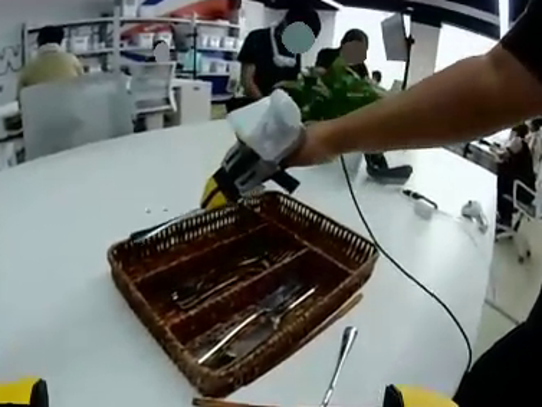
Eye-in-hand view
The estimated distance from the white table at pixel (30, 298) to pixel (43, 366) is 13.1 centimeters.
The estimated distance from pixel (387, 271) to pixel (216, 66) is 544.8 centimeters.
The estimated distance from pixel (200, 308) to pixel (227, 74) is 547.9 centimeters.
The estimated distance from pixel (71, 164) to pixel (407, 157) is 132.3 centimeters.
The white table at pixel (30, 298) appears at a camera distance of 31.6 centimeters.
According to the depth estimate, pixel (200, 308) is 32.0 centimeters from the camera.
